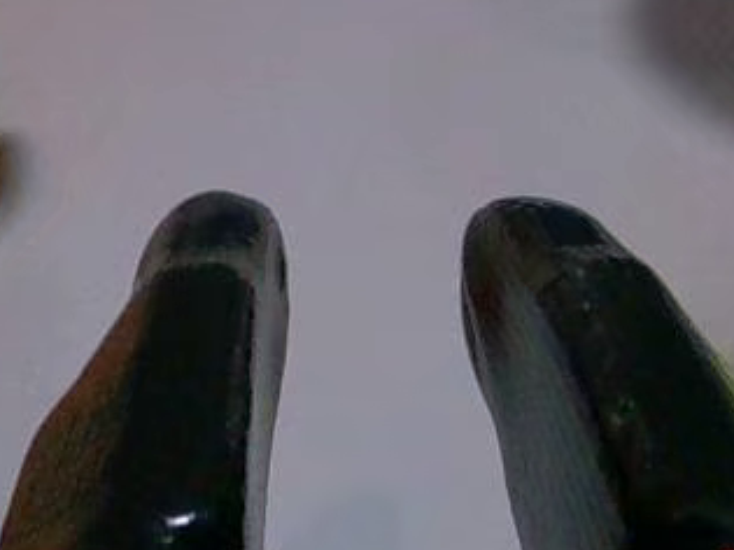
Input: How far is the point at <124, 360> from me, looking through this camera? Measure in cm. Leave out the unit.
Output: 7.0
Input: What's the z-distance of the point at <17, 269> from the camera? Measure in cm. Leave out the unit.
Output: 28.4
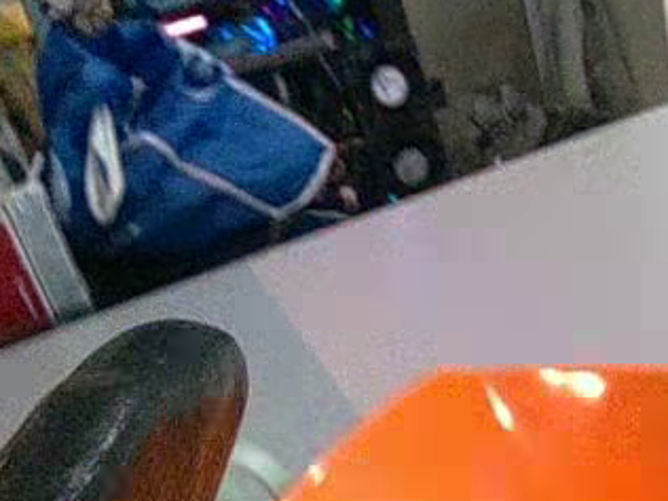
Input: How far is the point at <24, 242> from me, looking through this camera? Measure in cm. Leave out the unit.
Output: 78.2
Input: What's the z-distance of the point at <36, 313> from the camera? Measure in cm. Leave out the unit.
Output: 78.8
